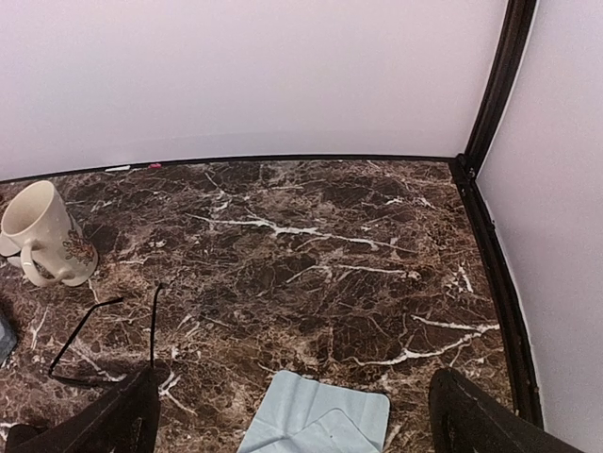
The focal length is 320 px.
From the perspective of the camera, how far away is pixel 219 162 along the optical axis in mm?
541

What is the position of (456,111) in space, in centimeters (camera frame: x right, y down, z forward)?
(27.5, -19.3, 47.1)

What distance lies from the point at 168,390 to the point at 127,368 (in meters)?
0.06

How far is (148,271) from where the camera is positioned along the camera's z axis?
0.41 metres

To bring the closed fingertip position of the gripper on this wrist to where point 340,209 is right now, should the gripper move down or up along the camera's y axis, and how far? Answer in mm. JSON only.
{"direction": "up", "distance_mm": 76}

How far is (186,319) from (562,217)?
0.48 metres

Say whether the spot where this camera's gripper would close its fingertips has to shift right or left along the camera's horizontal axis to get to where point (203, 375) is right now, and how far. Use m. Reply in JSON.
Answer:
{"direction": "left", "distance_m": 0.099}

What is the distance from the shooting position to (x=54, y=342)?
344 mm

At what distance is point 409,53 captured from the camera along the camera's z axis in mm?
401

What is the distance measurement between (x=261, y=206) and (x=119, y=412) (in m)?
0.41

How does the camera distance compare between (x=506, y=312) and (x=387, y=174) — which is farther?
(x=387, y=174)

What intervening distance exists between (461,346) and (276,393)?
0.21 meters

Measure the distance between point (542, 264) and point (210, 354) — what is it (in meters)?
0.44

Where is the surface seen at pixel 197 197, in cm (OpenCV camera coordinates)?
(-14.9, -4.6, 49.2)

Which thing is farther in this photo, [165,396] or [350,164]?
[350,164]

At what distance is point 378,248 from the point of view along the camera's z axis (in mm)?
414

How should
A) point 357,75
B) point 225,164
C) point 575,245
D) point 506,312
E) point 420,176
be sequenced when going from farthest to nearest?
point 225,164 → point 420,176 → point 357,75 → point 506,312 → point 575,245

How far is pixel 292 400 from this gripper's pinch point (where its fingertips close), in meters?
0.24

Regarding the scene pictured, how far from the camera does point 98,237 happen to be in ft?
1.49

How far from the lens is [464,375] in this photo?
0.30 meters

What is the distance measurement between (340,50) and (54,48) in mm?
466

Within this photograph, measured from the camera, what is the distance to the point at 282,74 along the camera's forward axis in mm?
441

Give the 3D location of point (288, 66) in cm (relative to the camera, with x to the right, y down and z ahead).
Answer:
(-0.6, -23.3, 43.1)

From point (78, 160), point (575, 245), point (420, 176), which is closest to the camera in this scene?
point (575, 245)

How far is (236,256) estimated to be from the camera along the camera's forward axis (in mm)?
419

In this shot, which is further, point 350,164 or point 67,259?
point 350,164

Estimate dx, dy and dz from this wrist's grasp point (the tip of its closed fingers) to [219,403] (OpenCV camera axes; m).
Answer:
(-0.078, 0.135, 0.209)
